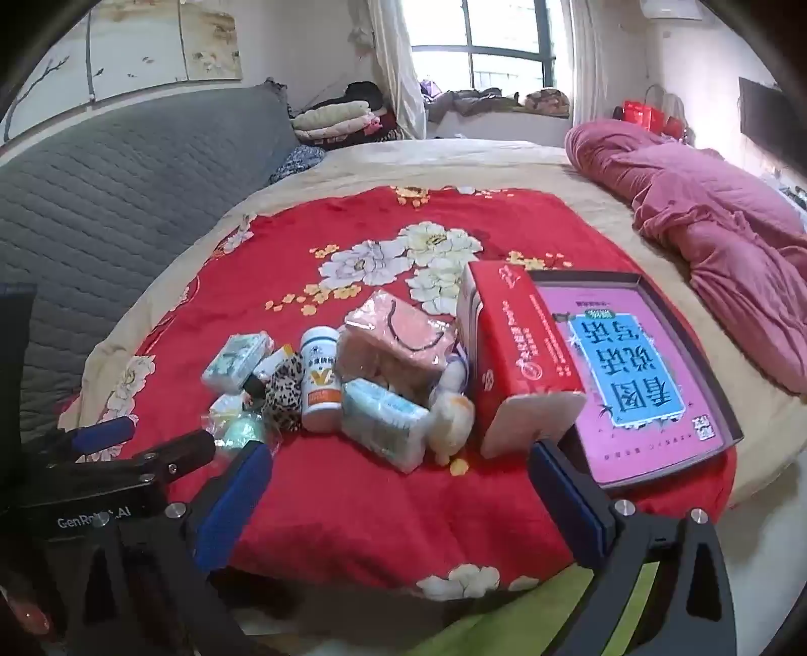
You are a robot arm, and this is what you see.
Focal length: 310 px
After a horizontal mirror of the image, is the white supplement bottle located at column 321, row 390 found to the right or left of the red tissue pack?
Right.
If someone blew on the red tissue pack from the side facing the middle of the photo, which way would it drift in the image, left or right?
Right.
